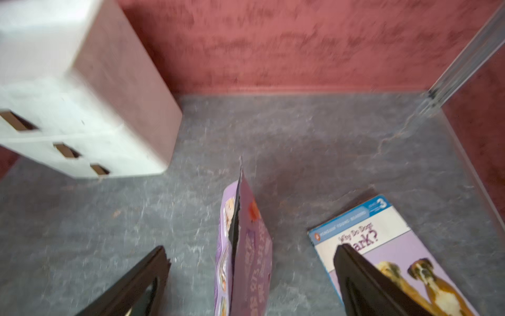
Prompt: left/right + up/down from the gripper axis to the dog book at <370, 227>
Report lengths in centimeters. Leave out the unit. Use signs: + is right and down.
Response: 20.7, 15.2

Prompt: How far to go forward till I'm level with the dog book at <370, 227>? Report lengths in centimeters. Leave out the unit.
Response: 15.9

